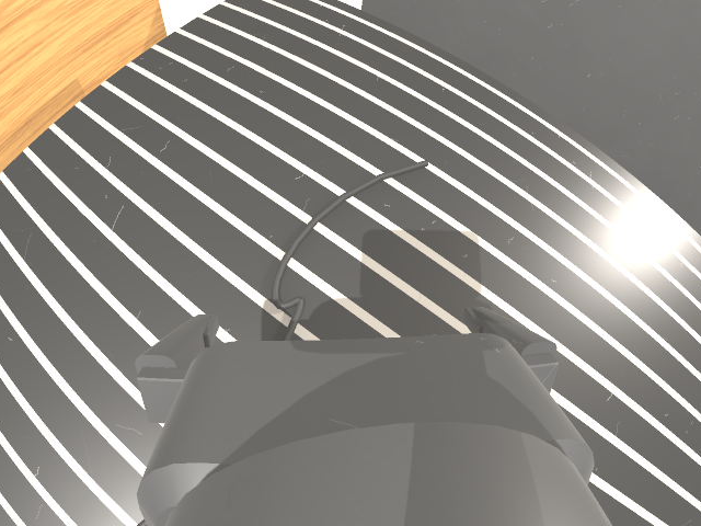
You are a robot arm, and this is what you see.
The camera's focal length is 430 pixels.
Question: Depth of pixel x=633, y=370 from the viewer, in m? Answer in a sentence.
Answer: Seen from the camera, pixel x=633, y=370 lies at a depth of 0.240 m.

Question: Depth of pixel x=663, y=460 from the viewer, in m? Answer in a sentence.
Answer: Seen from the camera, pixel x=663, y=460 lies at a depth of 0.215 m.

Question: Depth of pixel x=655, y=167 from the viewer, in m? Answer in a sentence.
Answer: Seen from the camera, pixel x=655, y=167 lies at a depth of 0.493 m.

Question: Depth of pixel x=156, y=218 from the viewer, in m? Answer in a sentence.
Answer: Seen from the camera, pixel x=156, y=218 lies at a depth of 0.246 m.

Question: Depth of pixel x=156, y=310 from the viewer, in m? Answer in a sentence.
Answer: Seen from the camera, pixel x=156, y=310 lies at a depth of 0.223 m.

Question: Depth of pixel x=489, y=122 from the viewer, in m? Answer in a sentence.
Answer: Seen from the camera, pixel x=489, y=122 lies at a depth of 0.312 m.

